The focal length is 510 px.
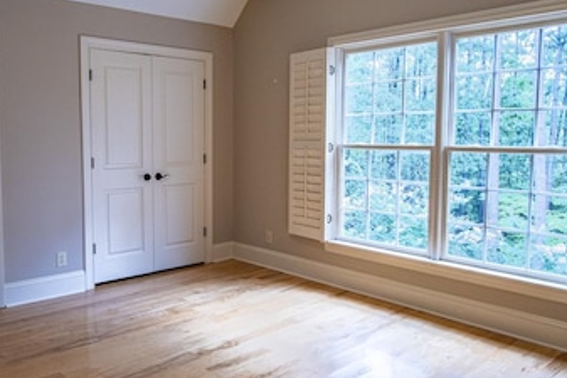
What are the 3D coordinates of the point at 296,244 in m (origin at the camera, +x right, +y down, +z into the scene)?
(0.11, 0.53, 4.91)

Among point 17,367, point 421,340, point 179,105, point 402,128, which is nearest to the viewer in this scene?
point 17,367

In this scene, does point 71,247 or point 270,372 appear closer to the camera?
point 270,372

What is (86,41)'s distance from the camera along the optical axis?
165 inches

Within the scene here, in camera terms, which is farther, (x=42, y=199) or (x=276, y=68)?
(x=276, y=68)

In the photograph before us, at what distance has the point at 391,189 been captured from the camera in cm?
426

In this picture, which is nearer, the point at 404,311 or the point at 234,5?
the point at 404,311

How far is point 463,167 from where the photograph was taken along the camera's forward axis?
3.79 metres

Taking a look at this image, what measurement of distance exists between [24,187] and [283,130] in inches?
93.3

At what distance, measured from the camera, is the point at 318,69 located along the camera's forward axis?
177 inches

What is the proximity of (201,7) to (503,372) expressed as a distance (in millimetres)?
3937

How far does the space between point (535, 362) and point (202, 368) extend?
1.97m

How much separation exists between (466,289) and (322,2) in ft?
8.69

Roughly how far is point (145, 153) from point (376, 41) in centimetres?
227

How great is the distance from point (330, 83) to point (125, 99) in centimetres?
184

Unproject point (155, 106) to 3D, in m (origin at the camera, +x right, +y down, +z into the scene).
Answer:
(-1.22, -0.78, 4.75)

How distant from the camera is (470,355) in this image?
3.22 metres

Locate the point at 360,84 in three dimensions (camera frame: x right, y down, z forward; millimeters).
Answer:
(643, -887, 4431)

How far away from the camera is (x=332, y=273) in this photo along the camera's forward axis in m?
4.61

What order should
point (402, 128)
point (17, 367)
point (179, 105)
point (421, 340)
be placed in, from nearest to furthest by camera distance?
point (17, 367) < point (421, 340) < point (402, 128) < point (179, 105)

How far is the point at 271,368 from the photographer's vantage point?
2.95m

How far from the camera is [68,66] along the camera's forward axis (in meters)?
4.10

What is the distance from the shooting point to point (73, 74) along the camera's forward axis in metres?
4.14
